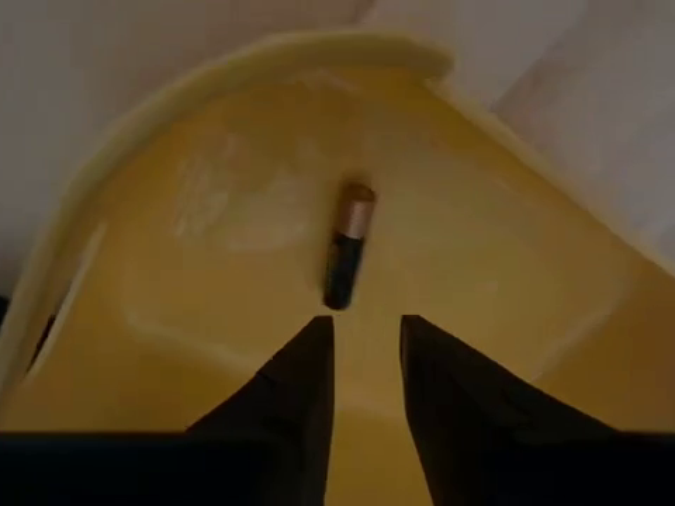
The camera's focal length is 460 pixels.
What's the camera depth reading for the spot at <488, 177>? Round it.

14 centimetres

From where this photo was taken, how far away is the spot at <55, 201>? Round it.

13 centimetres

Which is nearer in depth, the spot at <415, 291> or the spot at <578, 40>?

The spot at <578, 40>

Length of the straight line joining the spot at <55, 201> and the spot at <578, 40>? Round it.

15 centimetres

Estimate depth: the spot at <654, 85>. Round it.

14 centimetres

the depth at the spot at <203, 214>? Round it.

14 centimetres

How far apart are the spot at <415, 291> and the spot at <488, 177> in real space, point to point? Round it.

5 centimetres

